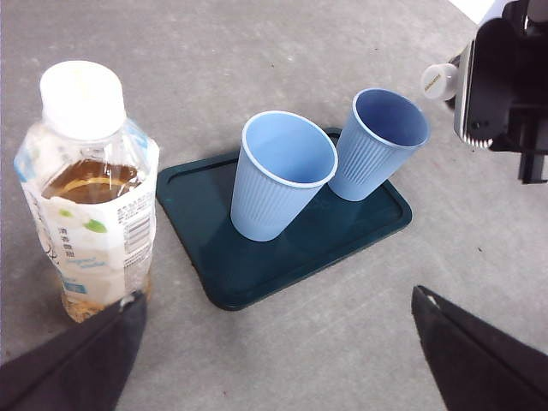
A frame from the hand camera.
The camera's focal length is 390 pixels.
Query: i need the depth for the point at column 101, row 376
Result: 98 mm
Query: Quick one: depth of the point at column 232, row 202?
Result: 375 mm
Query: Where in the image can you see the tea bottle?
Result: column 90, row 188
